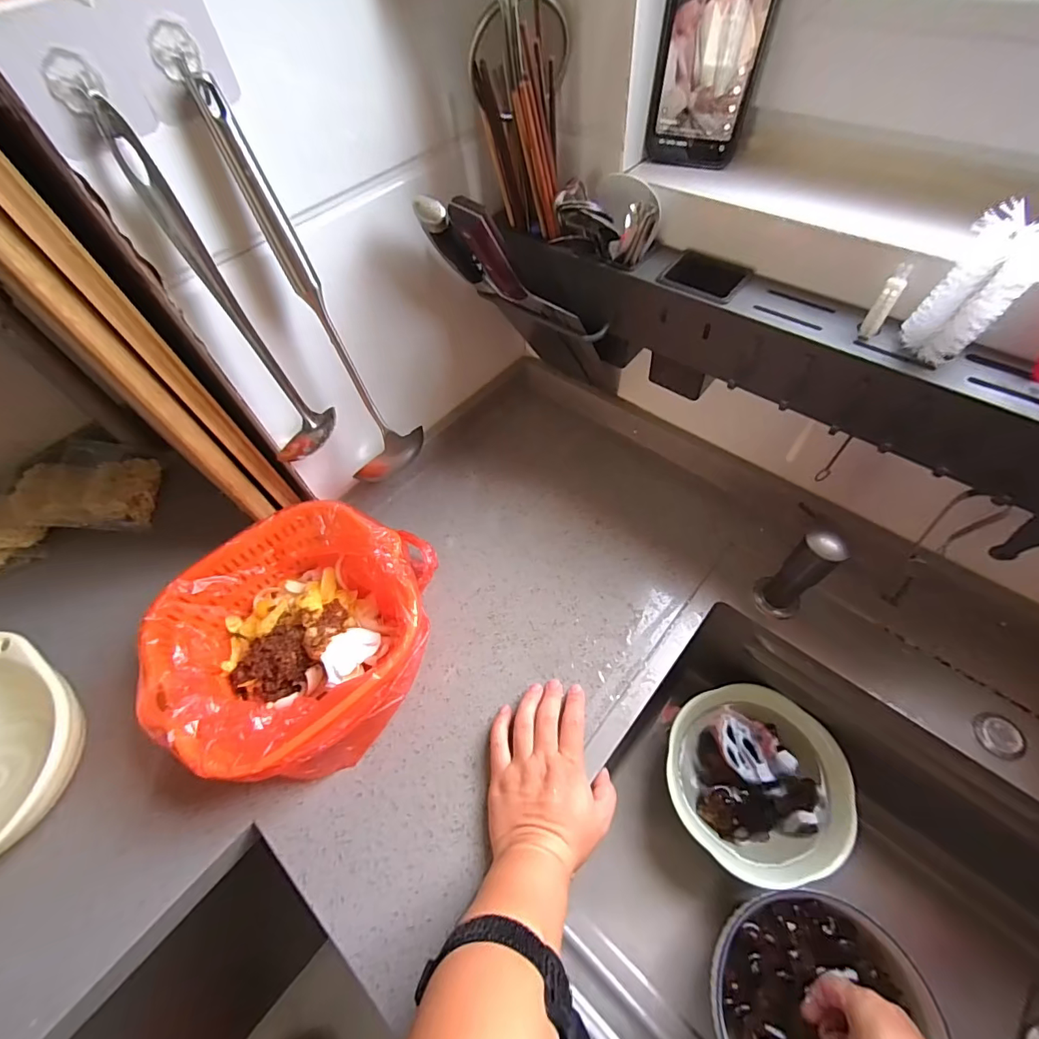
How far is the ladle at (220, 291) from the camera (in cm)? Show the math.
Opposite edges: (96, 93), (299, 461)
Real span: about 31.7 cm
Span in pixels = sqrt((299 - 96)^2 + (461 - 93)^2) = 420 px
Focal length: about 470 px
Distance from the camera = focal length * real span / span in pixels = 470 * 31.7 / 420 = 35.5 cm
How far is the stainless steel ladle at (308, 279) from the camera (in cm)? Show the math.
Opposite edges: (208, 73), (386, 477)
Real span: about 38.7 cm
Span in pixels = sqrt((386 - 208)^2 + (477 - 73)^2) = 441 px
Distance from the camera = focal length * real span / span in pixels = 470 * 38.7 / 441 = 41.2 cm
